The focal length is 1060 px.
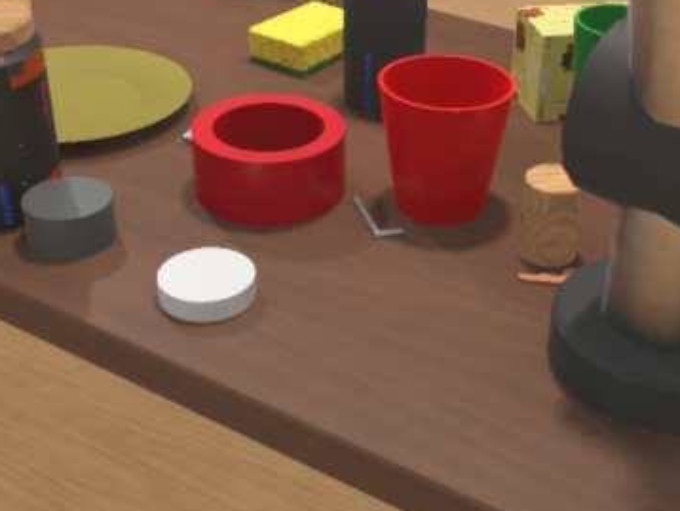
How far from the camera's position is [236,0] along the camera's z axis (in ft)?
3.51

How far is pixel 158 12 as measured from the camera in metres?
1.04

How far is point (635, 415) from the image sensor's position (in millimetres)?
533

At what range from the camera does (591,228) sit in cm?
70.7

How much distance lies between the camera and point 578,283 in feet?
1.94

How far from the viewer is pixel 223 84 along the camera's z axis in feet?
2.95

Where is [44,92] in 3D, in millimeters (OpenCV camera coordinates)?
(-185, -103, 686)

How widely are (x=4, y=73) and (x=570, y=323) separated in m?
0.36

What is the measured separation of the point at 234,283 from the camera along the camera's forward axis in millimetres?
627

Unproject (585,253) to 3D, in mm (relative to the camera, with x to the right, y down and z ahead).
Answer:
(161, -1, 681)

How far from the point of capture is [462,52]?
0.97 metres

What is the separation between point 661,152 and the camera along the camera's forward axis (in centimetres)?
47.5

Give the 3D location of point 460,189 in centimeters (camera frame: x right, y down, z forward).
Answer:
(7.9, -4.4, 69.1)
